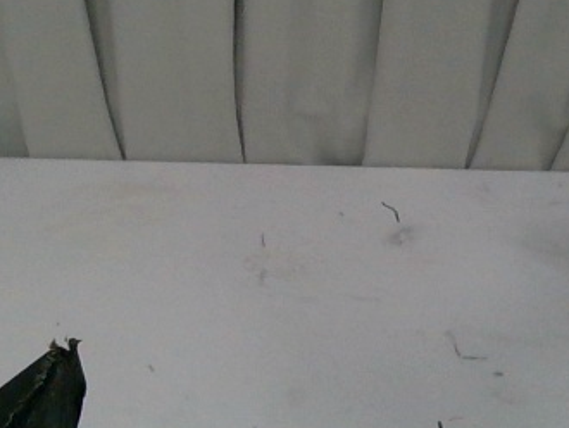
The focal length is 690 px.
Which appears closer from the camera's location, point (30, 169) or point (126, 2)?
point (126, 2)

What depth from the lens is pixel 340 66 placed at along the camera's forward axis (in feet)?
2.072

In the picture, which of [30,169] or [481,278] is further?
[30,169]

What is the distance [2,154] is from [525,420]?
0.560m

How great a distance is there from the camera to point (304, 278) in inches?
21.46

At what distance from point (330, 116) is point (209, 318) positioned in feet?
0.843

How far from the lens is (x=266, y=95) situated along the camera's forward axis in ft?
2.135

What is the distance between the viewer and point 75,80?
64.0cm

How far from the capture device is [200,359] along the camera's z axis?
0.465 m

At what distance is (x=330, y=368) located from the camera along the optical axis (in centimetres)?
46.1

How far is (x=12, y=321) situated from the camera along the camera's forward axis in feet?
1.628

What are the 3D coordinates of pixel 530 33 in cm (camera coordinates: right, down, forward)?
(21.6, -15.9, 60.0)

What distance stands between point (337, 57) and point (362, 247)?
17.6 centimetres

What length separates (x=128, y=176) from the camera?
0.679 m

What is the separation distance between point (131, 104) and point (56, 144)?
9.4cm

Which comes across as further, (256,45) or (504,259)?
(256,45)

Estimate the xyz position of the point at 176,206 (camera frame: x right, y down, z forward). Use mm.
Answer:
(-99, -7, 633)

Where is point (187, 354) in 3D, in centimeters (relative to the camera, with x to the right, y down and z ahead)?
(-6.6, 9.6, 47.0)

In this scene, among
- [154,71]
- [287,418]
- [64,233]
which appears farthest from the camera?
[154,71]

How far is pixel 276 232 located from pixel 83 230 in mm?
167

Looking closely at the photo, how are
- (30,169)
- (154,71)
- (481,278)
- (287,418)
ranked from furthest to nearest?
(30,169) > (154,71) > (481,278) > (287,418)

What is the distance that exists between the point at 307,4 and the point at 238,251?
0.722 feet

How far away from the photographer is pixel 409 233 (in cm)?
60.1
